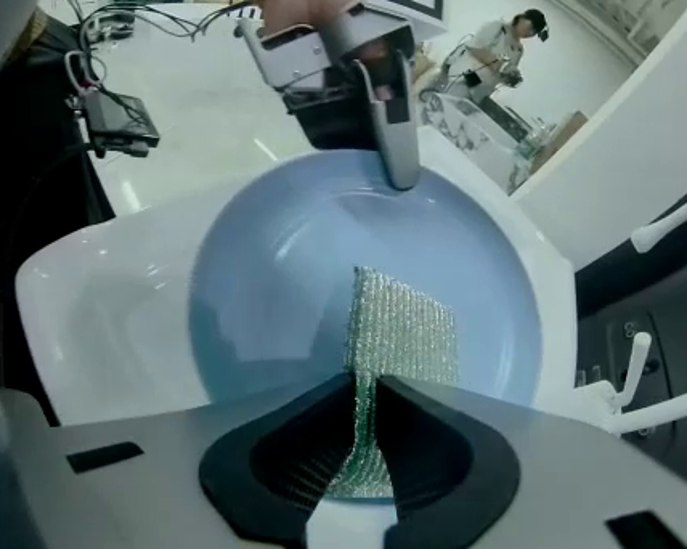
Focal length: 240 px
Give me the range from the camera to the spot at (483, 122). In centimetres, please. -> 92.8 centimetres
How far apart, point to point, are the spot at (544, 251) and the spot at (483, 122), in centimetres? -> 88.3 centimetres
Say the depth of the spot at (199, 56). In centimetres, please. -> 147.5 centimetres
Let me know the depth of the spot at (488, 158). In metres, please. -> 0.706 metres
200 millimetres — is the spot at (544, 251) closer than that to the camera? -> no
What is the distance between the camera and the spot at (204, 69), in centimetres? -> 152.0 centimetres
